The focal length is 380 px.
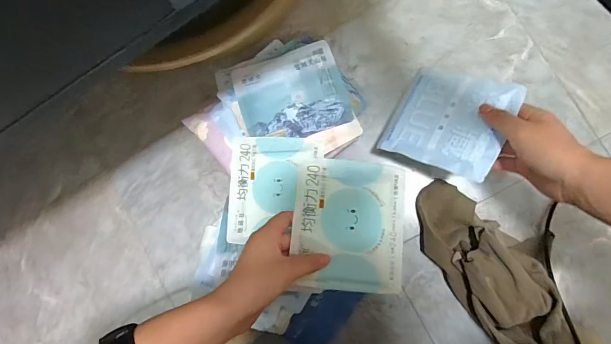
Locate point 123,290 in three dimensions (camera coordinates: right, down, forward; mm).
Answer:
(-264, 172, 548)

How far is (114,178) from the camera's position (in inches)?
22.18

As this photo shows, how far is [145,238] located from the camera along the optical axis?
549 mm

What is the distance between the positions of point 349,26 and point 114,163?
399 millimetres

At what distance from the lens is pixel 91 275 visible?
1.841 ft

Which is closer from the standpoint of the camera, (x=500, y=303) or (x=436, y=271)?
(x=500, y=303)

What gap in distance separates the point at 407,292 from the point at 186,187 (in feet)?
1.111

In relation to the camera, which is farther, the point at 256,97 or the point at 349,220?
the point at 256,97

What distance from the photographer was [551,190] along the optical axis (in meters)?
0.339

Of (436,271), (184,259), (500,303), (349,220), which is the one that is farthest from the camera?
(184,259)

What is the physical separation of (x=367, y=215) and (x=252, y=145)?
17.4 centimetres

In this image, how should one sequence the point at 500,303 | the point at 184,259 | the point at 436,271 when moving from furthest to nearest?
1. the point at 184,259
2. the point at 436,271
3. the point at 500,303

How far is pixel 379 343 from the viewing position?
0.499 m

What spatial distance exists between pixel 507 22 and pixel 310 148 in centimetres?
30.3

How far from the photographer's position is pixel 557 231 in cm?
45.8

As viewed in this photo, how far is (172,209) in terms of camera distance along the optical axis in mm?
547

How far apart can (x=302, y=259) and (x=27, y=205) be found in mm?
475

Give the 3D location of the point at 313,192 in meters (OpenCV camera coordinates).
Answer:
(0.008, 0.021, 0.394)

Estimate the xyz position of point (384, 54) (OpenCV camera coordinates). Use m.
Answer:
(0.105, -0.157, 0.505)

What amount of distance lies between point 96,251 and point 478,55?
0.604 m

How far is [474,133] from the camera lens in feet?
1.280

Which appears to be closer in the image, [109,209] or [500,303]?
[500,303]

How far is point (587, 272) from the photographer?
0.460m
